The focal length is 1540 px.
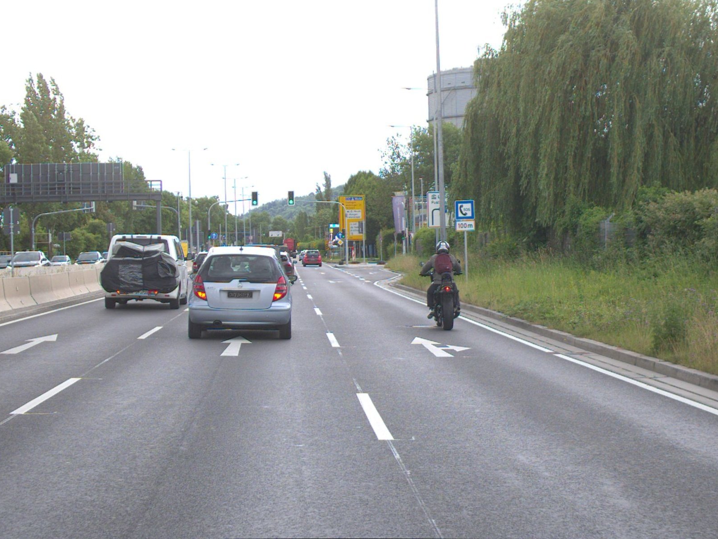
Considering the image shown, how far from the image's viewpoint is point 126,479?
404 inches

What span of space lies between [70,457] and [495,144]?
4589 cm

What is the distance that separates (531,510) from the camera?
9.16 metres

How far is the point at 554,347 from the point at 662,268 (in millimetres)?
8904

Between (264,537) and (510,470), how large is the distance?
121 inches

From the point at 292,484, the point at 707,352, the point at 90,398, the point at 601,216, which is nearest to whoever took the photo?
the point at 292,484

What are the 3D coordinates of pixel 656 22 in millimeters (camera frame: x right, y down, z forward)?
(10120, -8334, 52449)

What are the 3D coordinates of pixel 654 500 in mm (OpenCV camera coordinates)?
(1815, 1411, 9489)

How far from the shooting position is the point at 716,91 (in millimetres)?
54372

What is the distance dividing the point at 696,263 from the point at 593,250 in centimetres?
1516

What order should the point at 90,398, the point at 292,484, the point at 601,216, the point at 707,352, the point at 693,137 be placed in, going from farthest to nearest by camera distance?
the point at 693,137 > the point at 601,216 > the point at 707,352 > the point at 90,398 > the point at 292,484

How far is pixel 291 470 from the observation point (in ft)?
35.2

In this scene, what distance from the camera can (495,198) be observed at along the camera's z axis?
5667cm

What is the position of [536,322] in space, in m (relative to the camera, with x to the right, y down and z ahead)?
(3.60, 1.06, 31.10)

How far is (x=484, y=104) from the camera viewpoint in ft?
183

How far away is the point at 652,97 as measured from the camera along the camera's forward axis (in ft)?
169

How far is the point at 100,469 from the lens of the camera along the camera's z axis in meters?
10.8

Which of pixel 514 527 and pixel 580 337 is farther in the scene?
pixel 580 337

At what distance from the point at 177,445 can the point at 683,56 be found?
43141 millimetres

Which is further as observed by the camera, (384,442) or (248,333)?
(248,333)

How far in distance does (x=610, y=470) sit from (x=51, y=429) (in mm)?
5065

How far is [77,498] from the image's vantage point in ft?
31.1
